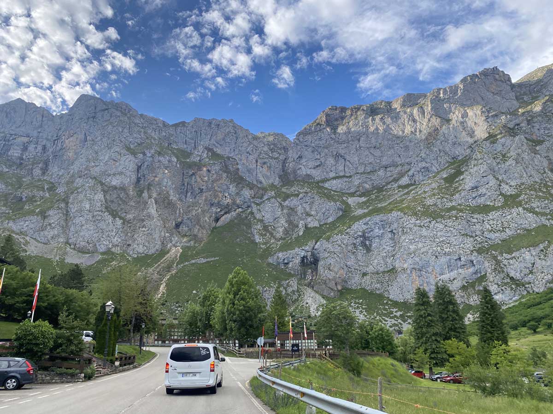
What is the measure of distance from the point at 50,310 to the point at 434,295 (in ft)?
233

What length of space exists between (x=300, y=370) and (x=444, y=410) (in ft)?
48.6

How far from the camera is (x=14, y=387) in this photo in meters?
18.0

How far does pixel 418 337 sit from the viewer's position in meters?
71.4

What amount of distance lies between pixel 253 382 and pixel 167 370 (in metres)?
5.55

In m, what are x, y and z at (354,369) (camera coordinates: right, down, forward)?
(9.96, 20.83, 44.53)

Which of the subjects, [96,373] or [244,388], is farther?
[96,373]

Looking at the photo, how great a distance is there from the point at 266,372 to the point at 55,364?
43.9 feet

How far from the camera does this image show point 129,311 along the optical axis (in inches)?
1871

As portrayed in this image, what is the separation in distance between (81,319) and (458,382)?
54.6 meters

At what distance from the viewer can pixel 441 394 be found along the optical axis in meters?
23.7

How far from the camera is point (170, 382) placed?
589 inches

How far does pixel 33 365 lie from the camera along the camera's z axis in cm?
1973

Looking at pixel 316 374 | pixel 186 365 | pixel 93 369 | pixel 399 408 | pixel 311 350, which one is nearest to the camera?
pixel 399 408

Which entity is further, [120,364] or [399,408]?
[120,364]

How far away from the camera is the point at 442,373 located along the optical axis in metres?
58.6

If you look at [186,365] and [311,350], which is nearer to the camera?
[186,365]

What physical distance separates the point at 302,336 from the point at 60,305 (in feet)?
153

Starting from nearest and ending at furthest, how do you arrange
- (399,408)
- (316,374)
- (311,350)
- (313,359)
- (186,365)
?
(399,408) → (186,365) → (316,374) → (313,359) → (311,350)

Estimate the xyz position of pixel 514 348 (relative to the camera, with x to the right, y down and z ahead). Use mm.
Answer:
(38279, 22820, 55750)

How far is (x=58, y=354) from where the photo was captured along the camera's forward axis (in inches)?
881

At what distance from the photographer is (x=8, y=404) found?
12.5 meters

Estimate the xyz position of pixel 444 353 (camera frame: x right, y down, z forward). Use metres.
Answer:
(32.83, 28.69, 67.69)
